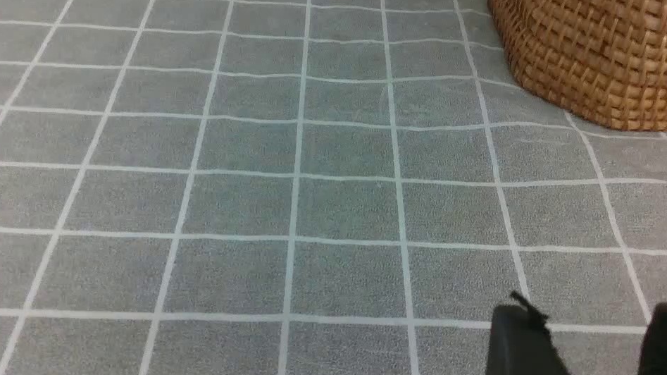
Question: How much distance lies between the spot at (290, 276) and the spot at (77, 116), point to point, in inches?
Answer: approx. 5.7 in

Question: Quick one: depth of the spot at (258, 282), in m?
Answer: approx. 0.255 m

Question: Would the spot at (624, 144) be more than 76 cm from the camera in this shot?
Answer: nope

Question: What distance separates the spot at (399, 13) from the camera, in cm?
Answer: approx. 41.9 cm

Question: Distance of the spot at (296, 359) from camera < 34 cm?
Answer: yep

